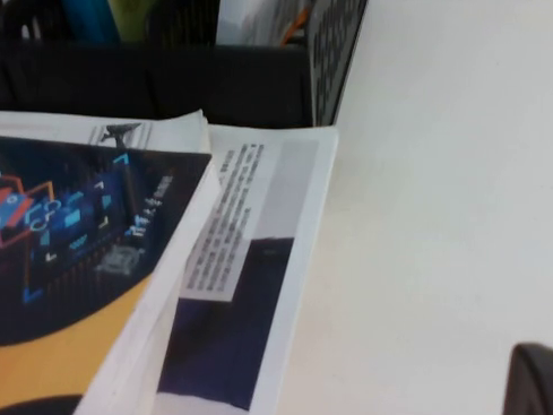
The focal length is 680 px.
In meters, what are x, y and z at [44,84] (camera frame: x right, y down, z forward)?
(-0.120, -0.064, 0.359)

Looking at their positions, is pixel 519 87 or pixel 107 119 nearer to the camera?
pixel 107 119

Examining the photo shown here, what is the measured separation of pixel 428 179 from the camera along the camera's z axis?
37.5 centimetres

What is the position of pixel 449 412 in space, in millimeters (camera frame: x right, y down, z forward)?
(67, 79, 266)

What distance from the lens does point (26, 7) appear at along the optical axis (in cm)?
37.4

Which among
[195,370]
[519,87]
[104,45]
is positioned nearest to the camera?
[195,370]

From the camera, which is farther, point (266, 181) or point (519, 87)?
point (519, 87)

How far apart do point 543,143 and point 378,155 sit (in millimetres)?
93

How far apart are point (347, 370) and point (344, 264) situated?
0.202ft

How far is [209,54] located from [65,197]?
0.104 metres

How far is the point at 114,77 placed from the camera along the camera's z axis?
1.138ft

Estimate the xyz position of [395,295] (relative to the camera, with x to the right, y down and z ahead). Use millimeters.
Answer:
(54, 40, 313)

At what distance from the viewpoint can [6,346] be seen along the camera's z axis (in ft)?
0.711

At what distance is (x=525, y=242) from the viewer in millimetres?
333

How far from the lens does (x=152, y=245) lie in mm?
246

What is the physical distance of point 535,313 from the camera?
300mm

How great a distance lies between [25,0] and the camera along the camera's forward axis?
0.372 metres

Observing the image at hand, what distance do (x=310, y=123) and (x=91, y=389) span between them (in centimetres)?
18.6

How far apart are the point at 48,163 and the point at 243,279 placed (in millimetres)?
96

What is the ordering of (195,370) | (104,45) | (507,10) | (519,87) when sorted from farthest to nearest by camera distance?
(507,10) > (519,87) > (104,45) > (195,370)

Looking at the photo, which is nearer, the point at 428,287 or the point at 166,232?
the point at 166,232

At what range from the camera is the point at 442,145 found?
0.396 meters

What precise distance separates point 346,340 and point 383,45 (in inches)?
10.34
